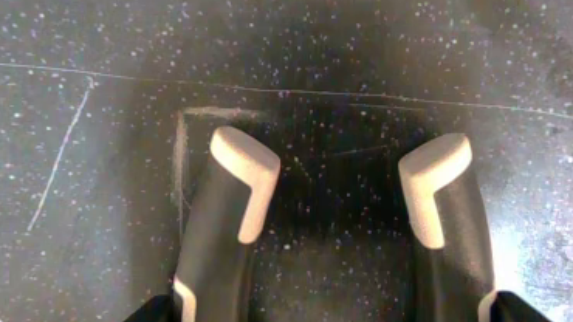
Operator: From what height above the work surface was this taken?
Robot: 96 mm
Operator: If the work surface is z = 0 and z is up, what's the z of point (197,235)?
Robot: 16 mm
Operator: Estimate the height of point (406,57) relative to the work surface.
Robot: 0 mm
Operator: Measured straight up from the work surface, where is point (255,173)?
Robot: 17 mm
